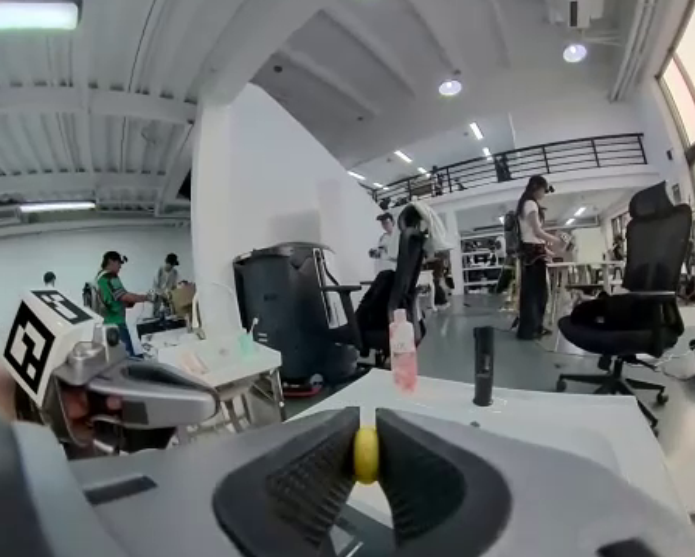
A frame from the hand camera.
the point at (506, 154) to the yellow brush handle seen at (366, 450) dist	684 centimeters
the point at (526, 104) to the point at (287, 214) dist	601 centimeters
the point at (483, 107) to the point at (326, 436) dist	702 centimeters
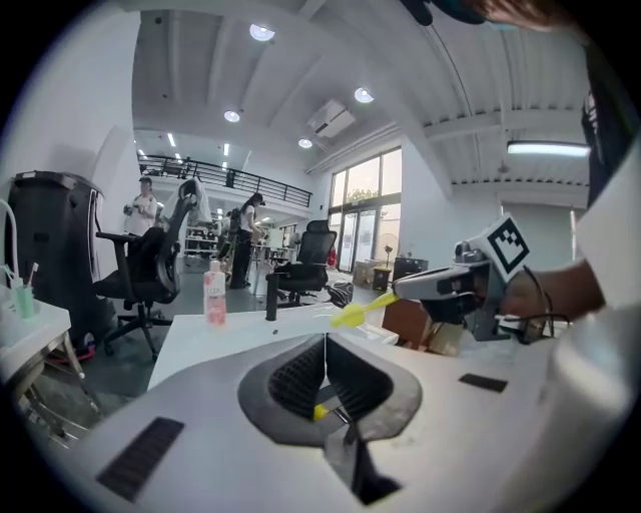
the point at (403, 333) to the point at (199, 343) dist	141 centimeters
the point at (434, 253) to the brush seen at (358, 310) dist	360 centimeters
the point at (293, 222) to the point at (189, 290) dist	572 centimeters
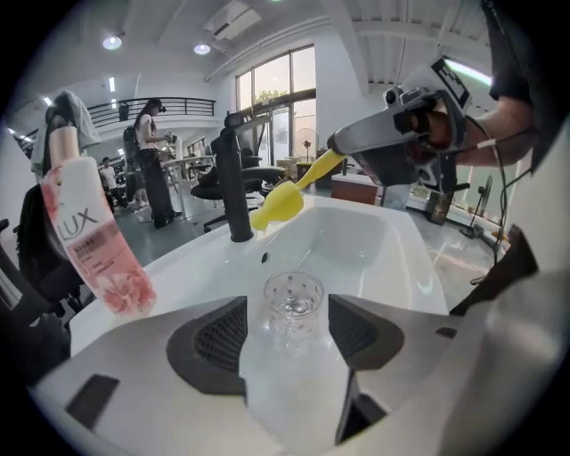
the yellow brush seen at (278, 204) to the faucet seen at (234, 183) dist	12 centimeters
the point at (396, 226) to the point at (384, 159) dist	26 centimeters
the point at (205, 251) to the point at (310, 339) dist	24 centimeters
